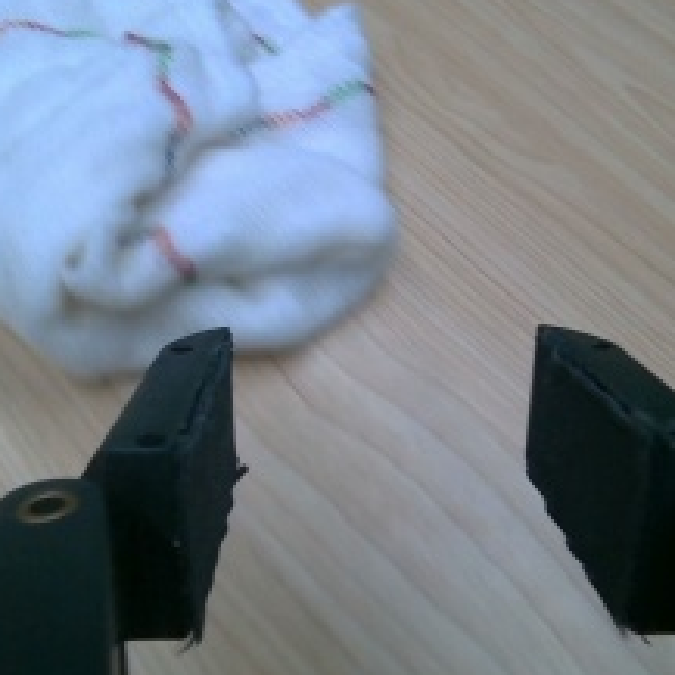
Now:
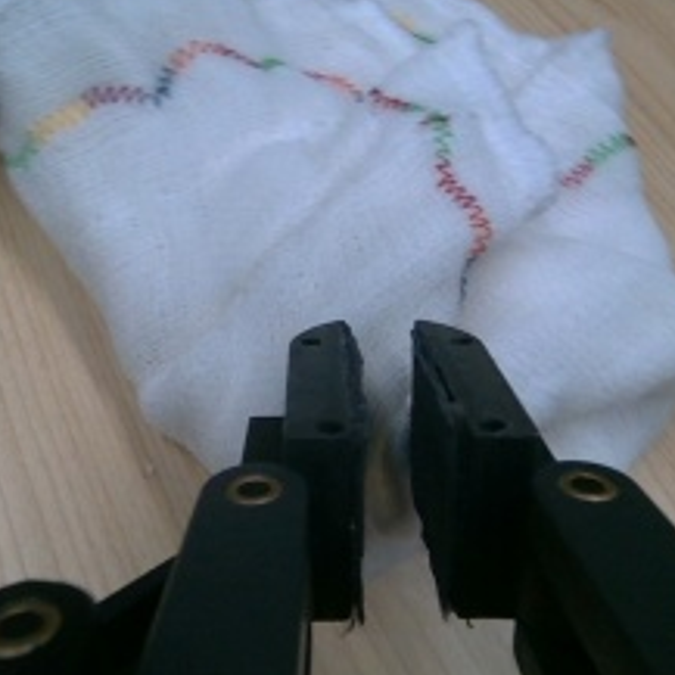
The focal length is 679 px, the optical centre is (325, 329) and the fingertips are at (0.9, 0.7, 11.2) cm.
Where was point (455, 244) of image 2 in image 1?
[161, 124]
